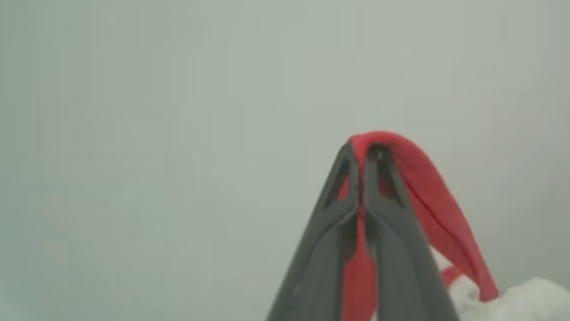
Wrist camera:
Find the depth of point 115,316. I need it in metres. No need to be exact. 0.62
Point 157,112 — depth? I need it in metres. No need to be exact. 0.47
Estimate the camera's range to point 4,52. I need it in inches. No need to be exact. 20
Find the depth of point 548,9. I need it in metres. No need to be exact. 0.30
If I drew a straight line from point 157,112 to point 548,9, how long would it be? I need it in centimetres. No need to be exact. 45
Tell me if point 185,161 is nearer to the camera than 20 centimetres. no
